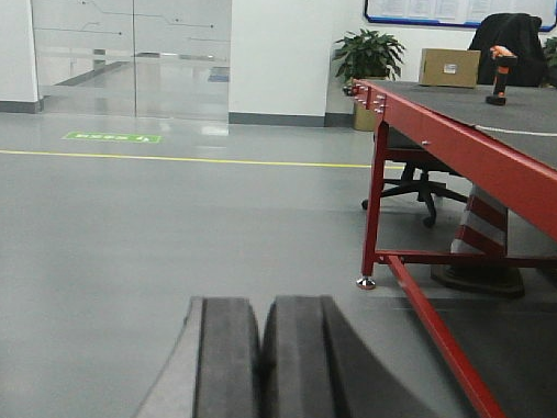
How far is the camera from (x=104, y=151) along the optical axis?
3916mm

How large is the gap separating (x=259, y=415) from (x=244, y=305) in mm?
40

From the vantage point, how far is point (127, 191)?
312.4 centimetres

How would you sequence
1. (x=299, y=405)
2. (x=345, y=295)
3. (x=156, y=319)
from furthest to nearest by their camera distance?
(x=345, y=295) > (x=156, y=319) > (x=299, y=405)

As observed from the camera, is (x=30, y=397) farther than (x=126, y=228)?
No

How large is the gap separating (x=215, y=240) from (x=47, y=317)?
87.8 cm

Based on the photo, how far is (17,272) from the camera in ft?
6.91

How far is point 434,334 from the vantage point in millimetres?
1667

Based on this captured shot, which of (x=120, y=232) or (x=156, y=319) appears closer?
(x=156, y=319)

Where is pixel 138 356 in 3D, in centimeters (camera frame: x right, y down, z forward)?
(-42.4, 44.6, 165.8)

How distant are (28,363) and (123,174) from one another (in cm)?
196.7

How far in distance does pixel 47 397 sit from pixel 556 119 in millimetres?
1574

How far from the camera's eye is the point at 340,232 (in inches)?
107.53

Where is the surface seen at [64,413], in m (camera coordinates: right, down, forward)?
(-0.553, 0.527, 1.413)

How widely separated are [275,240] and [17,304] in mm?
1141

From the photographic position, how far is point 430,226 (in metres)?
2.88

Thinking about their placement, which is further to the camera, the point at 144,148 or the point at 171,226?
the point at 144,148

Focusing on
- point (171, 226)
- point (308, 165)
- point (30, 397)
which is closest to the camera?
point (30, 397)

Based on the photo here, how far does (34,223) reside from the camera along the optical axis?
2576 mm

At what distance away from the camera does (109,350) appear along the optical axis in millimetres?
1675

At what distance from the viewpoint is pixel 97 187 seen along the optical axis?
3.15 meters

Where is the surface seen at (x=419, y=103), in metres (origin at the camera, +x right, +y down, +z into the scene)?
(0.442, -0.334, 1.722)

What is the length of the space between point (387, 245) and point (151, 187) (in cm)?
144.8
